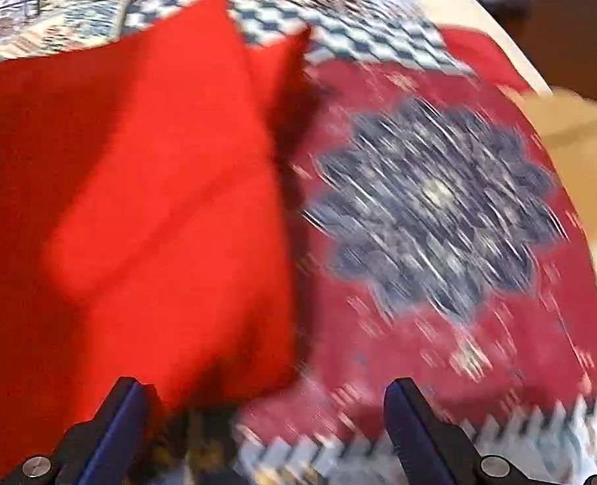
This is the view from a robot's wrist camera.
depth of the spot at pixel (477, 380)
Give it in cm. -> 13.9
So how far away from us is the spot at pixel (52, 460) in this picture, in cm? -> 6.5
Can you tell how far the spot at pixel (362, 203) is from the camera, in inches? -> 7.2
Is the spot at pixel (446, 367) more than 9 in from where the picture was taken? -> no
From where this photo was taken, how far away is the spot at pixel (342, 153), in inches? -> 7.7
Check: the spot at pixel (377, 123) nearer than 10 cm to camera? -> no
